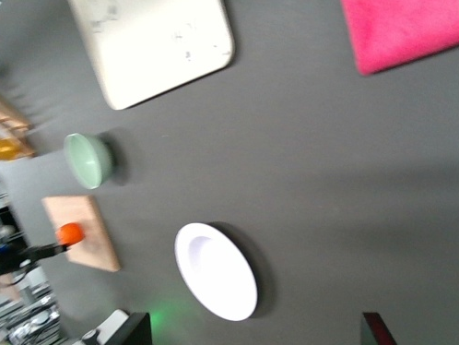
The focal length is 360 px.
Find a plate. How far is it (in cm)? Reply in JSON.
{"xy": [216, 270], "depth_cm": 75.2}
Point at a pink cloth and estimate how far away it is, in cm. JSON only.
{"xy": [404, 18], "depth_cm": 36.4}
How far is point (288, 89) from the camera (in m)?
0.502
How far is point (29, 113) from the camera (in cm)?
105.4
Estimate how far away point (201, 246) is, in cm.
74.6
